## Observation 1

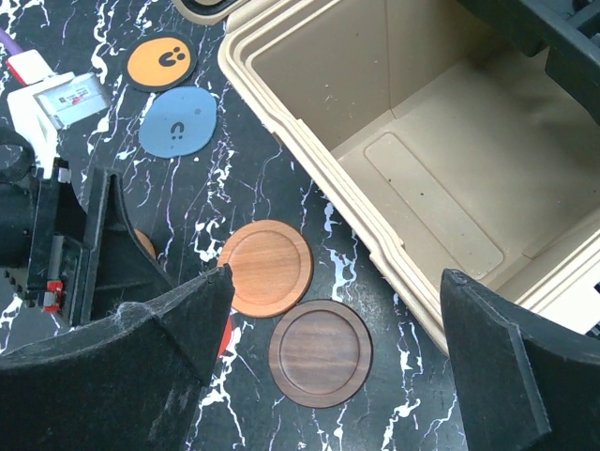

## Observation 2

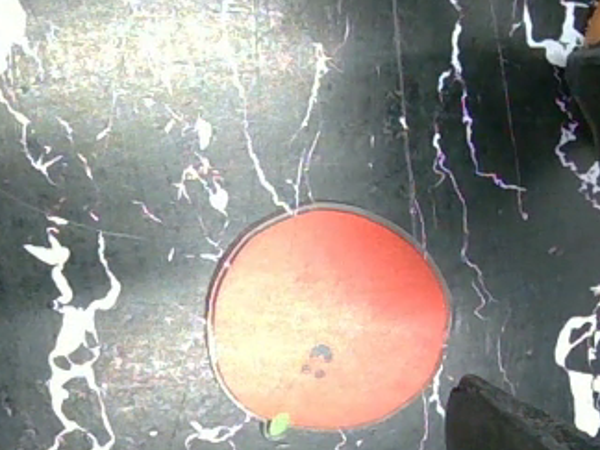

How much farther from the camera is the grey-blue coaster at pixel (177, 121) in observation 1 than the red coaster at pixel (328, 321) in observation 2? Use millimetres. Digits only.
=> 154
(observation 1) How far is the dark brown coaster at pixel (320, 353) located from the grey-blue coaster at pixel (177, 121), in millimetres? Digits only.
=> 285
